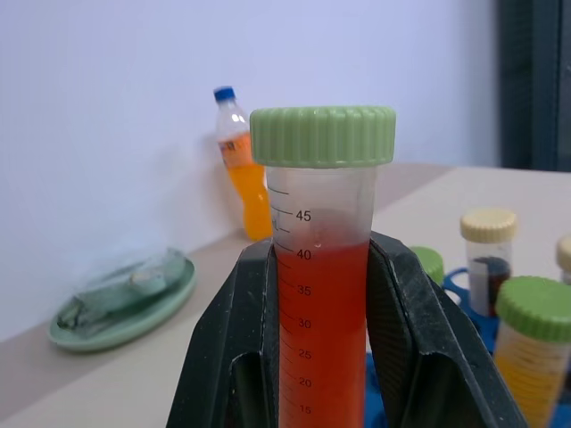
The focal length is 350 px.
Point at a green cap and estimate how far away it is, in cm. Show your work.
Position in the image: (302, 137)
Endpoints: (252, 137), (393, 137)
Apparent size = 393 - 252 = 141 px
Real size ~ 3.0 cm
Distance = focal length * real size / apparent size = 350 * 3.0 / 141 = 7.4 cm
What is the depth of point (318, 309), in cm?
8.4
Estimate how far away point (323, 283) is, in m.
0.082
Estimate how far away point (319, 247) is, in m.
0.079
